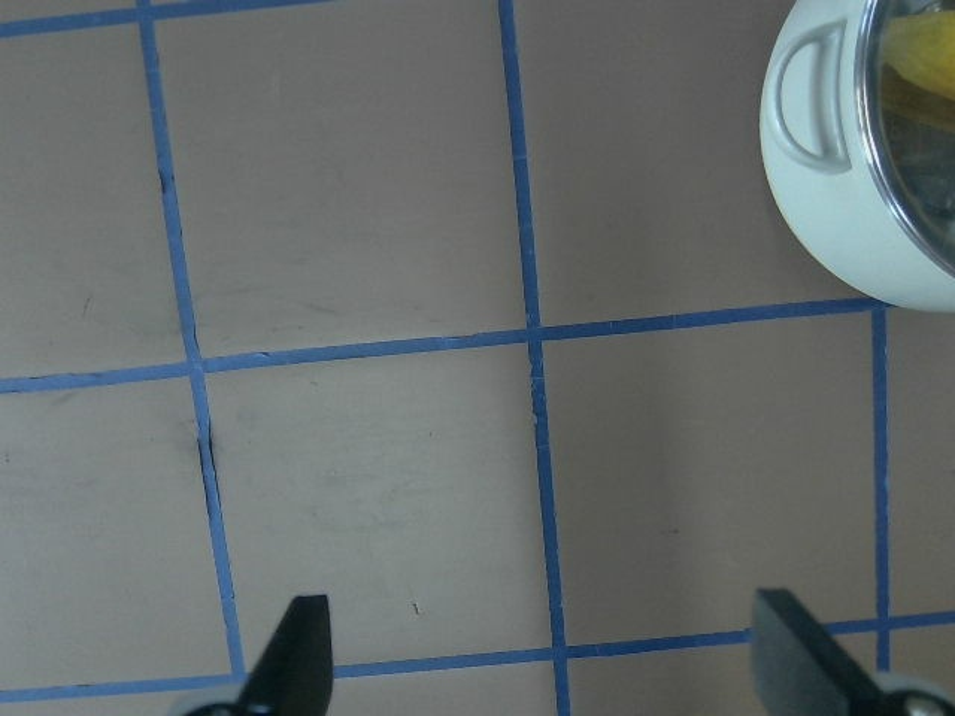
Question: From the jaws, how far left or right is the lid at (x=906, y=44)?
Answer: Something like 225 millimeters right.

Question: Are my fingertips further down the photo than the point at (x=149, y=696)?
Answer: No.

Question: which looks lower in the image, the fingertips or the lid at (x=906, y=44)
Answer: In the image, the fingertips appear lower than the lid at (x=906, y=44).

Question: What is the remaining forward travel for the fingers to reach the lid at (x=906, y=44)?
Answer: 244 millimeters more.

